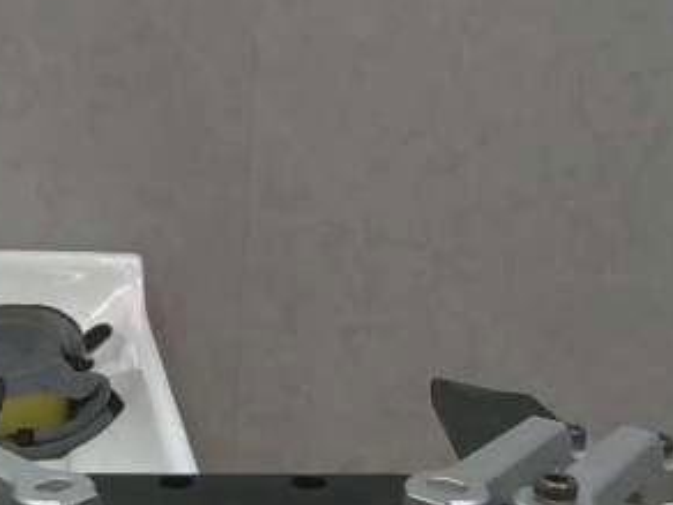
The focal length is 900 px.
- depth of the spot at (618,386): 0.865 m.
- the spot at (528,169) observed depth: 0.797 m.
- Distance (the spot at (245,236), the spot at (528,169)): 0.250 m.
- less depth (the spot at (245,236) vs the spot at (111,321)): The spot at (111,321).
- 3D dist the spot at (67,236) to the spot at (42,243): 0.021 m.
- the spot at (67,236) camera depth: 0.694 m.
